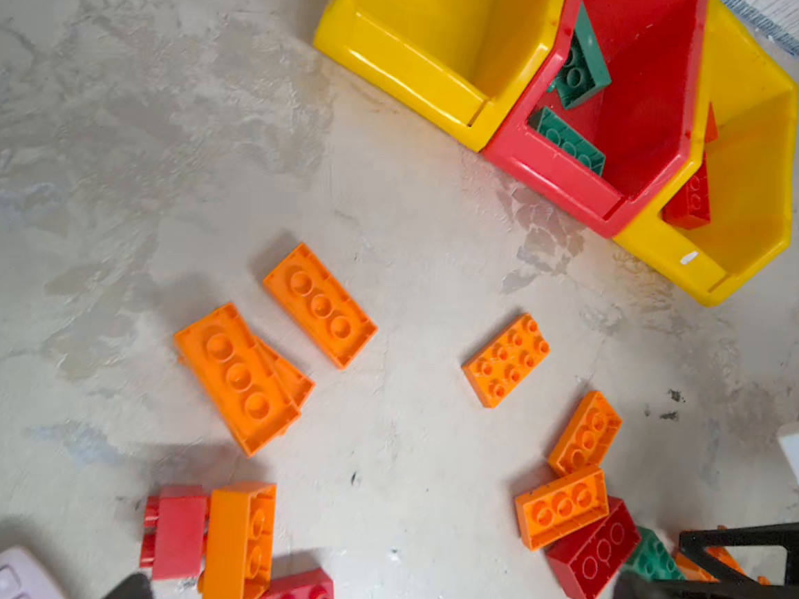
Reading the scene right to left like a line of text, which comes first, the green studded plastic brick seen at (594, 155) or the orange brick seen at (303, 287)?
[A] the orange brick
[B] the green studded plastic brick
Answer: B
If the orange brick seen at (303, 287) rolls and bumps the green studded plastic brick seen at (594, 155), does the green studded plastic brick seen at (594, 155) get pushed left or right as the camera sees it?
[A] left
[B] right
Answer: B
